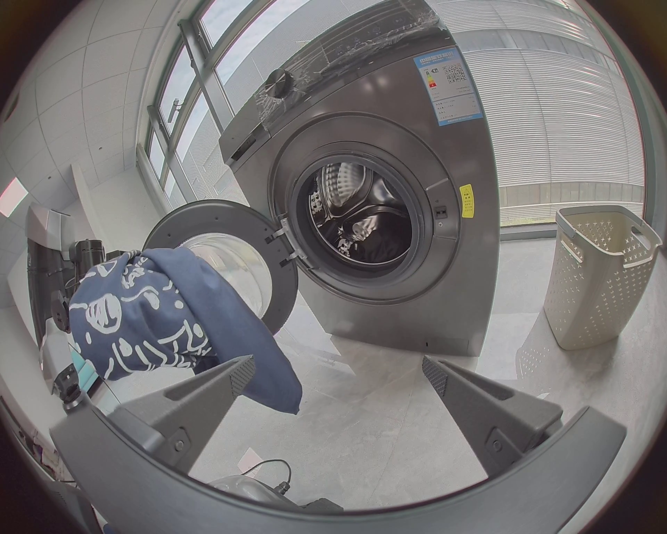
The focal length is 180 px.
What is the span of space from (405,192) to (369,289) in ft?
0.897

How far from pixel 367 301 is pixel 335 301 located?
0.119m

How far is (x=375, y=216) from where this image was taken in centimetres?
63.7

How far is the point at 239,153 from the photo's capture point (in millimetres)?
389

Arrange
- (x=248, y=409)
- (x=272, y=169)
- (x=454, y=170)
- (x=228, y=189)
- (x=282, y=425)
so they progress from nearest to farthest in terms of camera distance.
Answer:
(x=454, y=170) < (x=272, y=169) < (x=282, y=425) < (x=248, y=409) < (x=228, y=189)

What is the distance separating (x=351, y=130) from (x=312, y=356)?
0.754 m

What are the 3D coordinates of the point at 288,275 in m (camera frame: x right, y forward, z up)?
(-0.127, 0.499, -0.023)

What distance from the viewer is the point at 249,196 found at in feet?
1.555

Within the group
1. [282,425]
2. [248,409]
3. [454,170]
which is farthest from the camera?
[248,409]

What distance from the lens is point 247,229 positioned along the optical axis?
424 millimetres

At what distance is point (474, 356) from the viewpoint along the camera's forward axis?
1.360 ft

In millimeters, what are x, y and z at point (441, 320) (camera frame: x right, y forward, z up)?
(268, 401, -134)

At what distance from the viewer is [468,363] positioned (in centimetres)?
42.4

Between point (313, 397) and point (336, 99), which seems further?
point (313, 397)

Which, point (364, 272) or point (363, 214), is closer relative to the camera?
point (364, 272)

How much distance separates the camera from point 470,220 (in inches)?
9.75

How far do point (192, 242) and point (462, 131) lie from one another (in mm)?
571

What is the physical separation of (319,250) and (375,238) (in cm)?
16.4

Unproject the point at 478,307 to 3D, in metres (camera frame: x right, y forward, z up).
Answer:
(0.316, 0.326, -0.088)

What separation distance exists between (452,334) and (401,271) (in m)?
0.237

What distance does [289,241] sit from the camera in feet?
1.663

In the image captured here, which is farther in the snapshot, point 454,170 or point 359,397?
point 359,397

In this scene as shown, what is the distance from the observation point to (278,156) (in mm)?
353
